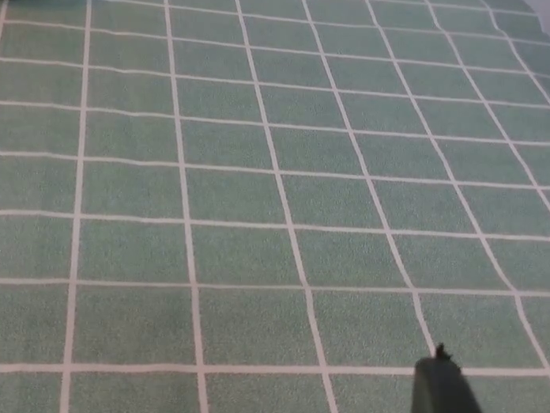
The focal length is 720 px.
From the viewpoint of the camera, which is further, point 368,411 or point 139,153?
point 139,153

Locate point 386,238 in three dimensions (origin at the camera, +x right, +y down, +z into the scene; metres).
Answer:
(0.052, 0.015, 0.337)

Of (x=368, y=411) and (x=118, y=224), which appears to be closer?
(x=368, y=411)

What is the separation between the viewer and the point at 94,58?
0.399 m

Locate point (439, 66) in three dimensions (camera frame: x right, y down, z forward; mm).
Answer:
(105, -89, 471)

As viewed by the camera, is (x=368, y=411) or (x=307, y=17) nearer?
(x=368, y=411)

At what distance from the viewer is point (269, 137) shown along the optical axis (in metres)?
0.379

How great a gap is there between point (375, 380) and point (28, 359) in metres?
0.129

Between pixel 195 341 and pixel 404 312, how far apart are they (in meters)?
0.092

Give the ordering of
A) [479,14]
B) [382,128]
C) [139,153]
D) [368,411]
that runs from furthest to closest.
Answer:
[479,14], [382,128], [139,153], [368,411]

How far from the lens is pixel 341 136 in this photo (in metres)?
0.393

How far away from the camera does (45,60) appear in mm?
388

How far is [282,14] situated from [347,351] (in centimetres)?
27.5

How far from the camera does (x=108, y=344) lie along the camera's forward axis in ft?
0.852

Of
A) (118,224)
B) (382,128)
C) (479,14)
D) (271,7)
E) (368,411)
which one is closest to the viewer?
(368,411)

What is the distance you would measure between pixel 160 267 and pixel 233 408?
0.071 metres

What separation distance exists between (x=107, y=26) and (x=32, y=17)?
43 mm

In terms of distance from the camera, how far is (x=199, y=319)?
0.278 metres

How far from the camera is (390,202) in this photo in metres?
0.358

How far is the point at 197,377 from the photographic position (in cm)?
25.7

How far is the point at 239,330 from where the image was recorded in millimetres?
278

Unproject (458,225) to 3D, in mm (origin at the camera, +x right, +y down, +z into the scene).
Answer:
(89, 9, 356)

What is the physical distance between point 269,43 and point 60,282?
233mm
